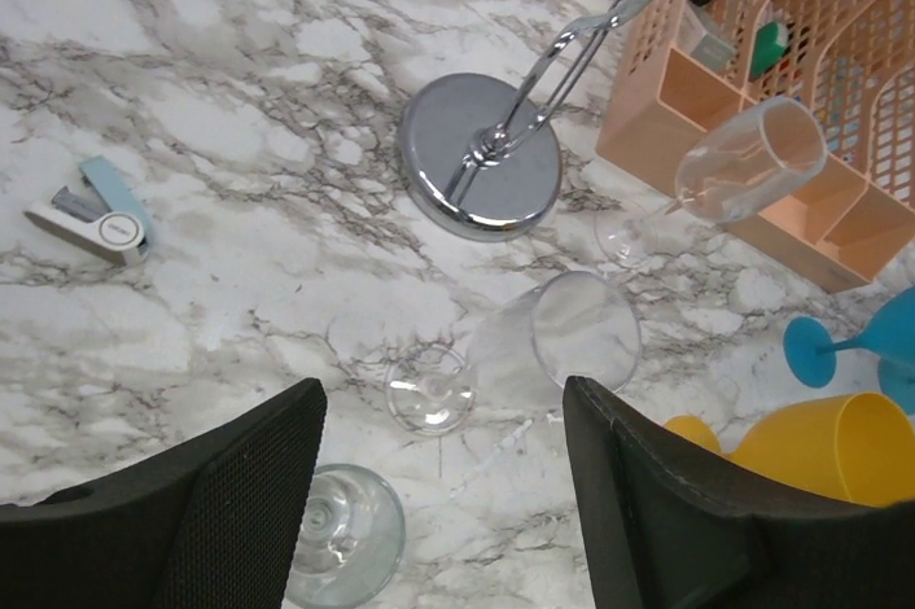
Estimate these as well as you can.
how far from the small blue-white stapler are the gripper tips right now 29.2 cm
